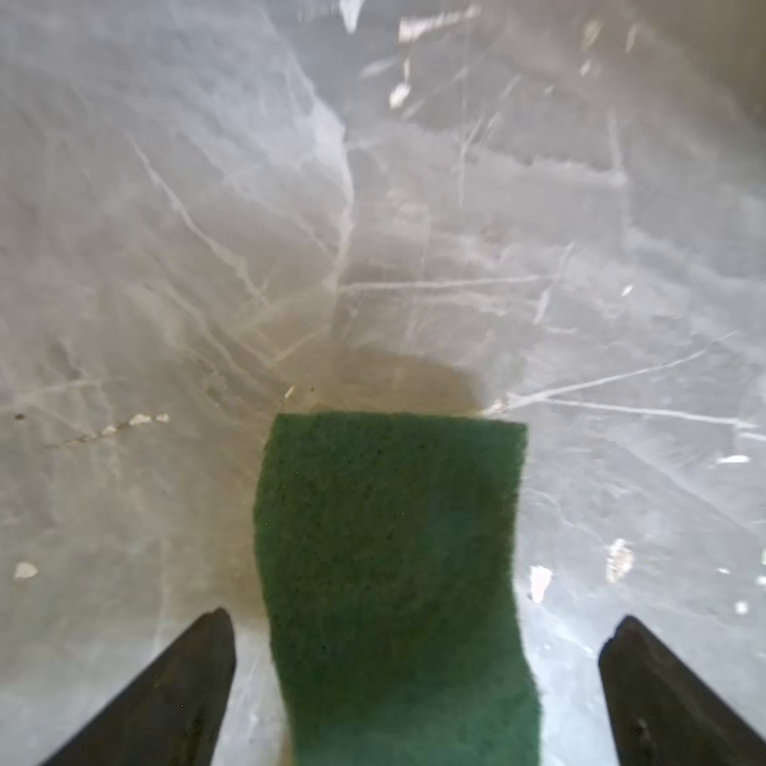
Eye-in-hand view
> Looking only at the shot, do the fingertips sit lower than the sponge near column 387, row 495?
Yes.
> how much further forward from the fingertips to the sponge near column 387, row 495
0.9 inches.
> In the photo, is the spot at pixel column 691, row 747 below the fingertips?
Yes.
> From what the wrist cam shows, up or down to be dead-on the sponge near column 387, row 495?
Up.
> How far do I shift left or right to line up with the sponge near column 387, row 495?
Left: 0.2 inches.
